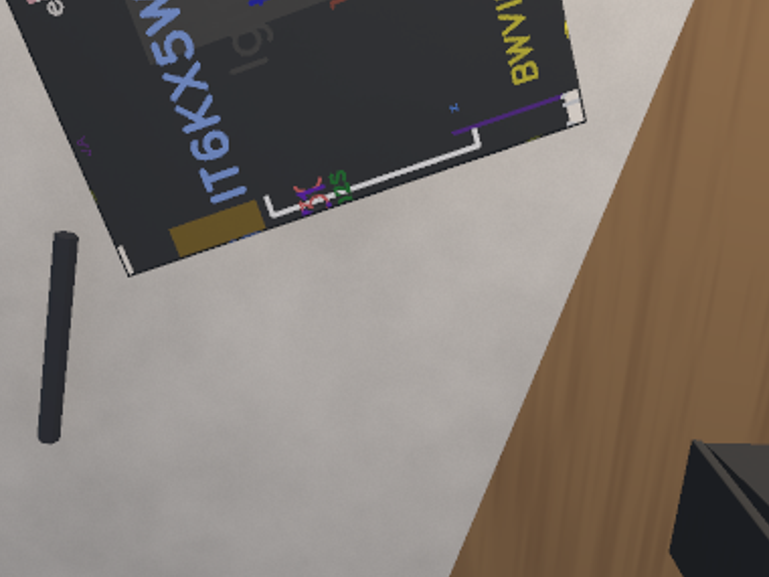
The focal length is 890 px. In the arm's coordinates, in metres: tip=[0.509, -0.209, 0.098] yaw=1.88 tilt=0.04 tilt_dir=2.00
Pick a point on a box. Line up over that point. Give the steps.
Box: at (280, 51)
Spot straight below the gripper: (302, 170)
Offset right in the picture ≈ -0.005 m
Offset up in the picture ≈ 0.038 m
Picture right, in the arm's axes = (cos(yaw), sin(yaw)) = (cos(1.88), sin(1.88)) = (-0.304, 0.953)
Picture up, in the arm's axes = (-sin(yaw), cos(yaw)) = (-0.953, -0.304)
Move = offset right × picture right + offset up × picture up = -0.005 × (-0.304, 0.953) + 0.038 × (-0.953, -0.304) = (-0.035, -0.016) m
Goal = tip + move = (0.509, -0.209) + (-0.035, -0.016) = (0.474, -0.225) m
Distance to move = √((-0.035)² + (-0.016)²) = 0.038 m
Lined up before moving (within 0.02 m)? 0.038 ≥ 0.02, so no
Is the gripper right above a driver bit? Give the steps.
Driver bit: at (57, 335)
Spot straight below the gripper: (302, 170)
Offset right in the picture ≈ -0.078 m
Offset up in the picture ≈ -0.052 m
Picture right, in the arm's axes = (cos(yaw), sin(yaw)) = (cos(1.88), sin(1.88)) = (-0.304, 0.953)
Picture up, in the arm's axes = (-sin(yaw), cos(yaw)) = (-0.953, -0.304)
Move = offset right × picture right + offset up × picture up = -0.078 × (-0.304, 0.953) + (-0.052) × (-0.953, -0.304) = (0.073, -0.059) m
Goal = tip + move = (0.509, -0.209) + (0.073, -0.059) = (0.582, -0.268) m
Distance to move = √(0.073² + (-0.059)²) = 0.094 m
Lined up (within 0.02 m)? 0.094 ≥ 0.02, so no
